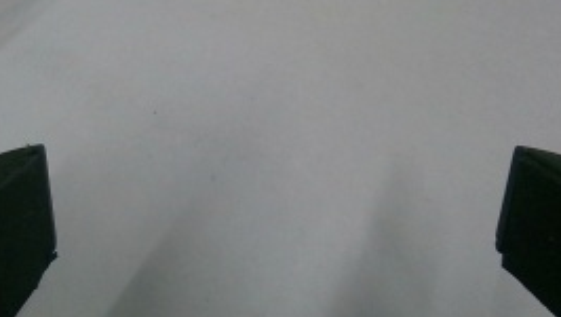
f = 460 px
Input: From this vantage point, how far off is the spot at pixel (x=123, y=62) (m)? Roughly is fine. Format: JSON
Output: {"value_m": 0.16}
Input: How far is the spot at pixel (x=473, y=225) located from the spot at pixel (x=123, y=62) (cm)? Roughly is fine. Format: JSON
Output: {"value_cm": 13}
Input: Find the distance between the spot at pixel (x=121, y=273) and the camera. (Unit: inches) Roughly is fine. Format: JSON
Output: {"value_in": 5}
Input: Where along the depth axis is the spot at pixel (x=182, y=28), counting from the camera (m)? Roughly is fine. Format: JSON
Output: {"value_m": 0.17}
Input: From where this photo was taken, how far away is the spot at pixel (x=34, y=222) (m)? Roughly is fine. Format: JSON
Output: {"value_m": 0.07}
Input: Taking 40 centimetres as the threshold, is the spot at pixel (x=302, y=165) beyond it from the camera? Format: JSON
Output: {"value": false}
